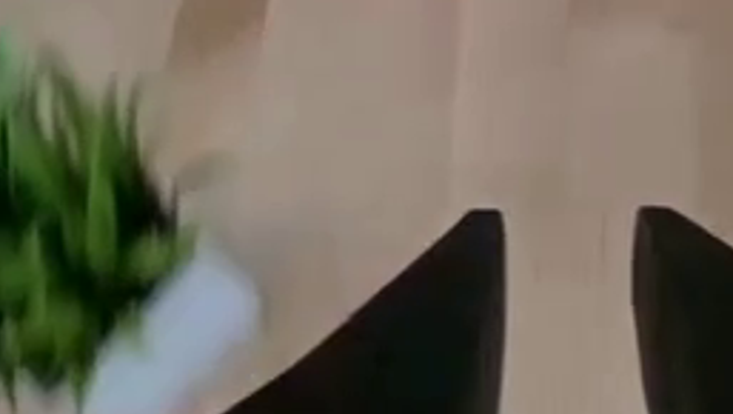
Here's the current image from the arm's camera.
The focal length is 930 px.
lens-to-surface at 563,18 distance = 36.5cm
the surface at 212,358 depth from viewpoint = 35.3cm
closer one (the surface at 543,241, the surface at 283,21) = The surface at 543,241
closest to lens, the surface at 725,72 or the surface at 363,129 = The surface at 725,72
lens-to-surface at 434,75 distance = 37.6cm
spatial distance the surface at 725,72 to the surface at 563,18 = 7.0cm
